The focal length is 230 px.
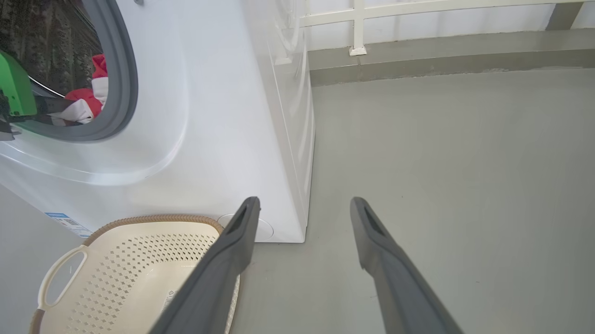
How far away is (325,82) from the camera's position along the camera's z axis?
3.353ft

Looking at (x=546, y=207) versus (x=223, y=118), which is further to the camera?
(x=546, y=207)

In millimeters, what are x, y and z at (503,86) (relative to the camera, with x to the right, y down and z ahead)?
(773, -365, 815)

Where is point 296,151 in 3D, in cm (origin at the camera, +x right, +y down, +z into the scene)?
(0.0, -6.0, 41.2)

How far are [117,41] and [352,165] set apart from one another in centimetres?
56.1

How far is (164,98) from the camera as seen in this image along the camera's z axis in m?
0.277

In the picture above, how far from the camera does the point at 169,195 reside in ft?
1.296

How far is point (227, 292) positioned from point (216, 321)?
0.41 inches

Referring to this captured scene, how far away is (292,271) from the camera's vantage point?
0.475 m

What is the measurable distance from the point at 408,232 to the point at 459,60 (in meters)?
0.823

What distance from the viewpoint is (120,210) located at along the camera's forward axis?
45.2 centimetres

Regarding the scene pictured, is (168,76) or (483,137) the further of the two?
(483,137)

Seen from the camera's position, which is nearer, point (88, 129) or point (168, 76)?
point (168, 76)

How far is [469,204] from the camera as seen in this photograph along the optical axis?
0.512m

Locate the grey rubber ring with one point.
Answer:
(126, 69)

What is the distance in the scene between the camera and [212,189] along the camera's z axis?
1.218 ft

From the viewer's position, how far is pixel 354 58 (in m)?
1.014

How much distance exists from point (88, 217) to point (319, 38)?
3.737 feet

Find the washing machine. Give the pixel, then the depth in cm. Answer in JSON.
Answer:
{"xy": [209, 139], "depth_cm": 29.4}
